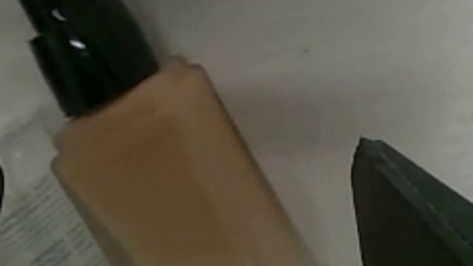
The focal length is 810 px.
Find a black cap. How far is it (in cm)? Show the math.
Pixel: (92, 51)
Edges: (35, 56), (124, 7)
Apparent span = √((124 - 35)² + (56 - 7)²) = 102 px
Real span ≈ 2.1 cm
Distance = focal length × real span / apparent span = 810 × 2.1 / 102 = 16.7 cm
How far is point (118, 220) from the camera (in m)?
0.165
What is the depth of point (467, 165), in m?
0.180
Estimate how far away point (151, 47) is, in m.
0.188
